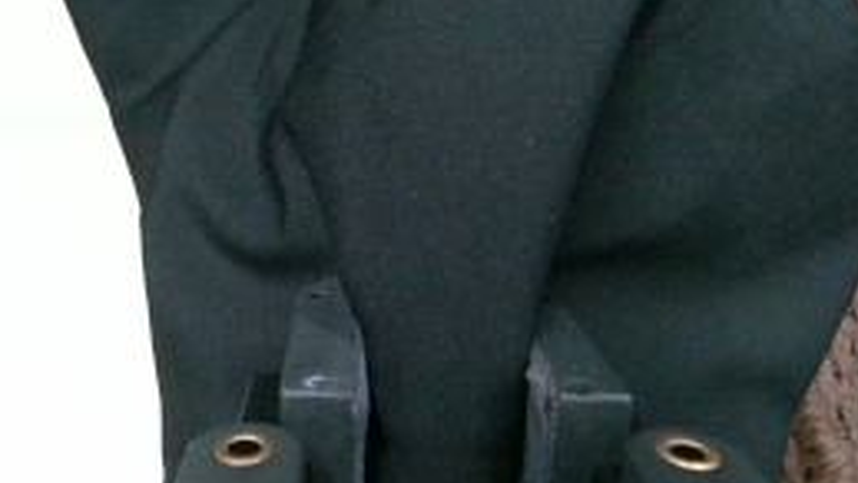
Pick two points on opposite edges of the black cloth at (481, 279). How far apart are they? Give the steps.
Actual size: about 12.1 cm
Opposite edges: (147, 279), (856, 279)
Size in pixels = 856 - 147 = 709 px
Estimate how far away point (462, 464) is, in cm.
7.9
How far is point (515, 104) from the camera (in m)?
0.080
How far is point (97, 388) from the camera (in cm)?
28.0
